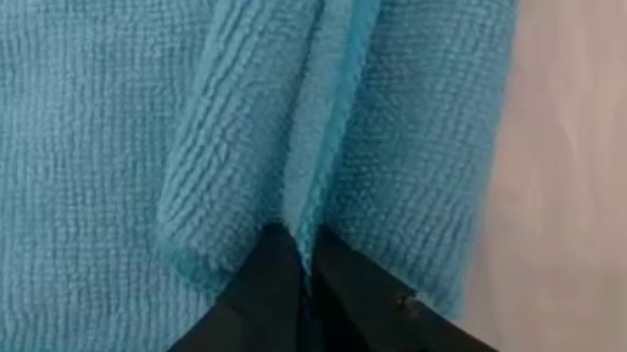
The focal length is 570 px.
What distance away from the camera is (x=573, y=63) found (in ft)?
0.386

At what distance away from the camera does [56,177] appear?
11.2 cm

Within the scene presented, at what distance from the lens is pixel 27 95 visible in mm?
114

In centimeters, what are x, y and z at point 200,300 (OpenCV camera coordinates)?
(-2.2, 2.4, 10.9)

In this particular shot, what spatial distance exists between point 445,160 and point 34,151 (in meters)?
0.083

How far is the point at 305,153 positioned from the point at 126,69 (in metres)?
0.042

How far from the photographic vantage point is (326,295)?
3.27 inches

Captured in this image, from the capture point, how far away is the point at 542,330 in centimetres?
11.3

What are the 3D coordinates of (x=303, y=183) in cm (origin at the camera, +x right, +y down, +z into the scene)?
(-0.2, 0.1, 10.8)

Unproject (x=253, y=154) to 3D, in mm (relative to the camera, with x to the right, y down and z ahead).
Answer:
(-12, -4, 107)

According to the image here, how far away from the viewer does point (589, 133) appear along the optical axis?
0.116 m

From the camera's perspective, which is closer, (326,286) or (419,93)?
(326,286)

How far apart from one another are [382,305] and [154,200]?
0.186 feet

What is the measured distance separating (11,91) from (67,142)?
0.058ft

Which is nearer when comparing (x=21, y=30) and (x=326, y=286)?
(x=326, y=286)

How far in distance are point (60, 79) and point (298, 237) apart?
6.1 centimetres

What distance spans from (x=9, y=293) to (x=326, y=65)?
7.8cm

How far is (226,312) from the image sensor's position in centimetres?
7.1

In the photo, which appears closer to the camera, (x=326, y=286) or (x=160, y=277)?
(x=326, y=286)

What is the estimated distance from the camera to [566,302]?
113 millimetres

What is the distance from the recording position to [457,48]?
0.370 ft
